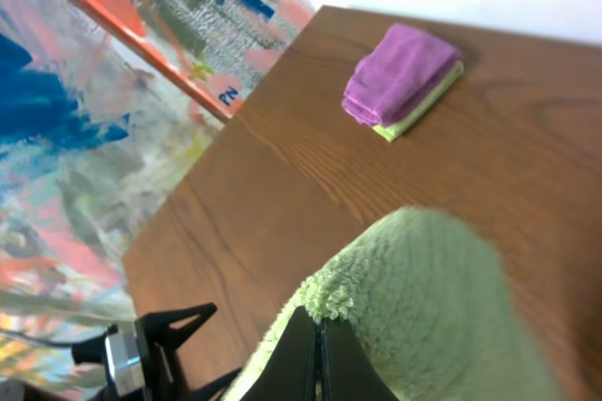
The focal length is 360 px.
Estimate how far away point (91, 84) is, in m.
0.94
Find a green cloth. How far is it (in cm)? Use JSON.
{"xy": [391, 131], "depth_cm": 54.6}
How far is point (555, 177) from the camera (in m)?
0.40
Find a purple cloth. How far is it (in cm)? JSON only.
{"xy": [399, 72], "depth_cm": 51.4}
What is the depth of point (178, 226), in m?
0.82
